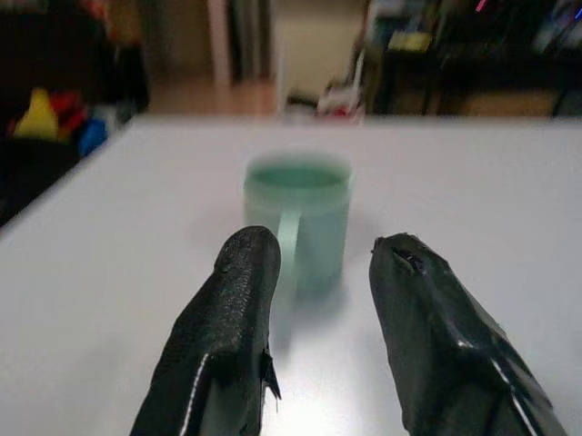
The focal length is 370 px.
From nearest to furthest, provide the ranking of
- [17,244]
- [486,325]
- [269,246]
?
[486,325]
[269,246]
[17,244]

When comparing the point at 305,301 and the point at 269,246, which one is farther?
the point at 305,301

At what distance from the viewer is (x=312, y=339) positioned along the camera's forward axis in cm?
24.5

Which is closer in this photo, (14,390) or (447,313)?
(447,313)

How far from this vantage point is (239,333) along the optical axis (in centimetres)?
5.9

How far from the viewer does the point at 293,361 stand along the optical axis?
9.10 inches

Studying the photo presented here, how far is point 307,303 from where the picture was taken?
27.2cm

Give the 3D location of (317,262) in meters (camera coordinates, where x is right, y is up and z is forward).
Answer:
(0.016, -0.030, 0.259)

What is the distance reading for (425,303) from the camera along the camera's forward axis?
0.068 metres

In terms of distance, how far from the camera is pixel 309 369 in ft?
0.744

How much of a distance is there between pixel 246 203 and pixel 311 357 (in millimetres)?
109

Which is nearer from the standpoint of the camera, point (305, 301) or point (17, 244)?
point (305, 301)

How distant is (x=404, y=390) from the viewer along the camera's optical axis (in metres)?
0.077

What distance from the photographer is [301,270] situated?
0.843 feet

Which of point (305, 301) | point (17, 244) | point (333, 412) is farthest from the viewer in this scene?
point (17, 244)

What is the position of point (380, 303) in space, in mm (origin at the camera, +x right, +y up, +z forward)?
(21, -21, 93)

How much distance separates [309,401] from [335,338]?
1.88 inches

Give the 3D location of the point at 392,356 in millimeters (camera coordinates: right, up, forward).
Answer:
(23, -32, 87)

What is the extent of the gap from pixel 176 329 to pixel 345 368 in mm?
186

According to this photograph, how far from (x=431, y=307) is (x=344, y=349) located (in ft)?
0.612

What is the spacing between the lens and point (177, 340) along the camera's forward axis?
6.1 cm
